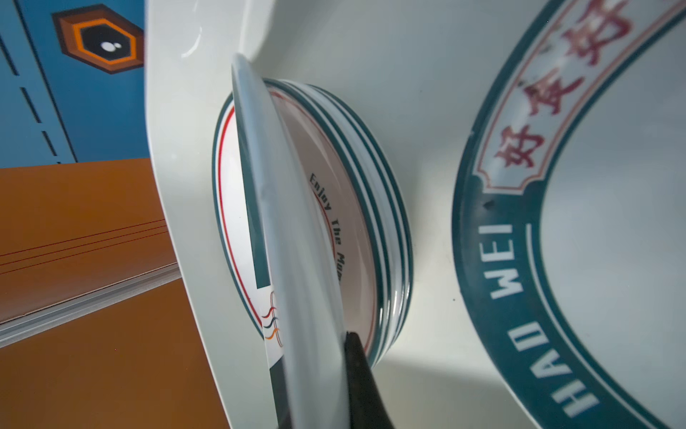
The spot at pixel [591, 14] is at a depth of 6 centimeters.
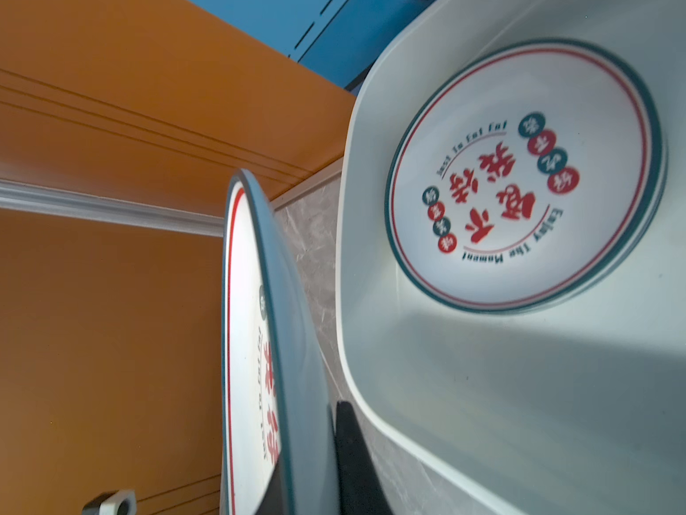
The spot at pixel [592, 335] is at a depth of 22 centimeters.
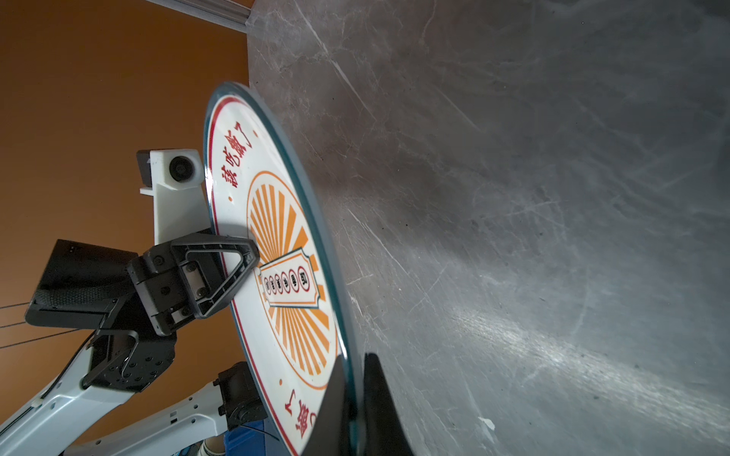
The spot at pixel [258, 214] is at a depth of 17 centimeters.
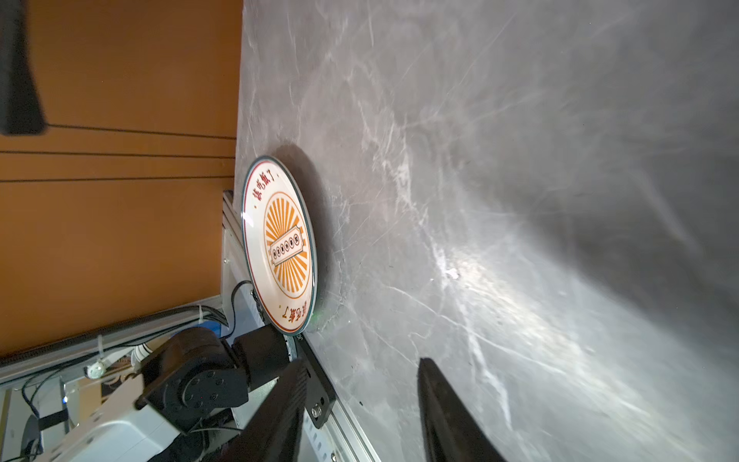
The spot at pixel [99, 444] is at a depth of 21 centimeters.
